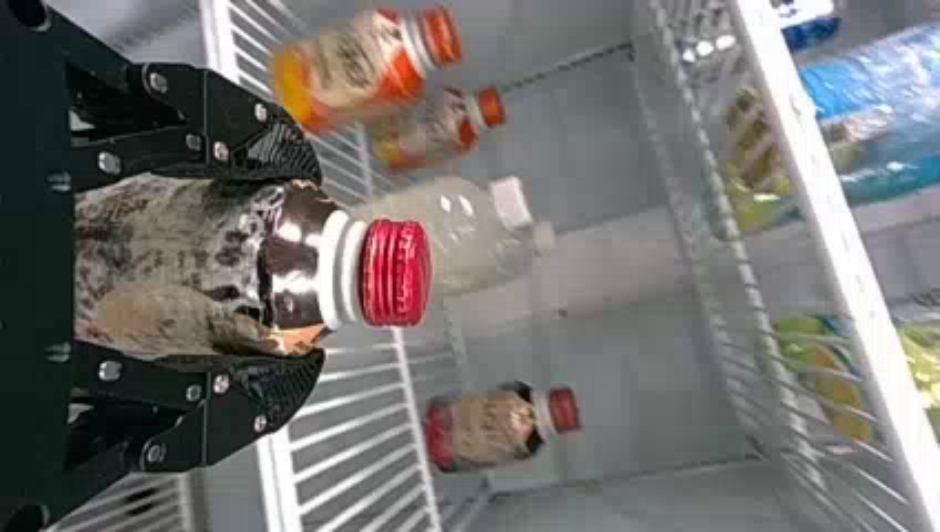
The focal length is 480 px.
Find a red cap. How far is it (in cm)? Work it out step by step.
Location: (395, 249)
Endpoints: (395, 222), (395, 324)
Size in the image = 324 − 222 = 102 px
True size ≈ 3.6 cm
Distance from the camera = focal length × true size ÷ size in the image = 480 × 3.6 ÷ 102 = 16.9 cm
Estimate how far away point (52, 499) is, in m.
0.08
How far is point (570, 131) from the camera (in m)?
0.59
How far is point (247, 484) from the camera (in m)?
0.68
